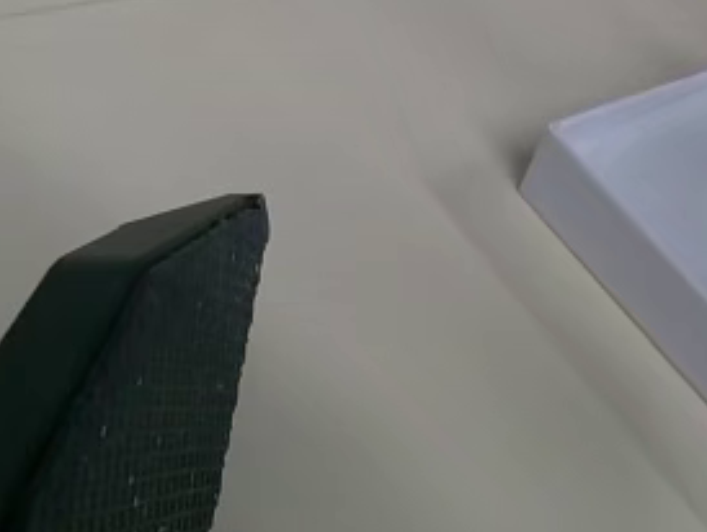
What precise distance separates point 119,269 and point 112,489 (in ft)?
0.051

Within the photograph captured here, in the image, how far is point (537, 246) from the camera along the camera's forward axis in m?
0.220

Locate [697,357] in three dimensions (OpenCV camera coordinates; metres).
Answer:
(0.069, 0.019, 0.201)

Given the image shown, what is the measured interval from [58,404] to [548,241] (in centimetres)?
16.6

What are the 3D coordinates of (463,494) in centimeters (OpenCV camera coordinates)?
(1.9, 3.9, 17.8)

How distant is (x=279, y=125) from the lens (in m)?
0.228

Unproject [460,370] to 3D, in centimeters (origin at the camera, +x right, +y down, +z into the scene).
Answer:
(2.1, 1.9, 19.5)

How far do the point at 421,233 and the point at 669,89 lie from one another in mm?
74

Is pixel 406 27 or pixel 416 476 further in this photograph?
pixel 406 27

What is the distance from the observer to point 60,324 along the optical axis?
74mm

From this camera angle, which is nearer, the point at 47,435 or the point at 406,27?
the point at 47,435

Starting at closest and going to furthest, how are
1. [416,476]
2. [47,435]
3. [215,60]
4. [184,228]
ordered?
[47,435], [184,228], [416,476], [215,60]

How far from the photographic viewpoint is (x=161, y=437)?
80mm

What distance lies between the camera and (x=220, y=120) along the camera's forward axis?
0.225 meters

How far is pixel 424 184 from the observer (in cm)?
22.5

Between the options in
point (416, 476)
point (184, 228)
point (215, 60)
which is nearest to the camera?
point (184, 228)

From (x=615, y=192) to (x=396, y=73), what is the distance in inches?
2.61

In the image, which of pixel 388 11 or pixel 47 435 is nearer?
pixel 47 435

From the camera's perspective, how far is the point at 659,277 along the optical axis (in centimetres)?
20.5

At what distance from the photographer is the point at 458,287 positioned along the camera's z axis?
8.21 inches

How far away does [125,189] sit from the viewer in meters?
0.207

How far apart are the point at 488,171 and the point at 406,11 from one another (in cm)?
5.8
